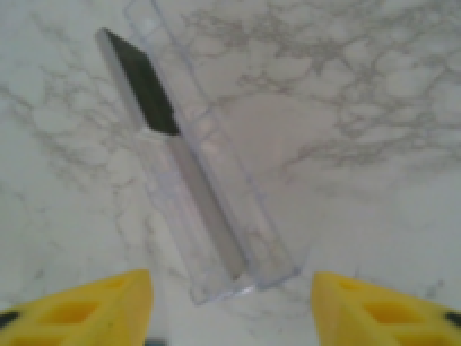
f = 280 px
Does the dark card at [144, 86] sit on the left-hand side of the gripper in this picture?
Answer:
Yes
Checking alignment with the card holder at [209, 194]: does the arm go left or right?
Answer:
Left
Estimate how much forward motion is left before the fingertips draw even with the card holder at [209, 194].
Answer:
7.4 cm
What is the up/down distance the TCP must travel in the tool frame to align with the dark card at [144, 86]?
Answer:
4.6 cm up
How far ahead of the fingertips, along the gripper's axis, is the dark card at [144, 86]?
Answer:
12.8 cm
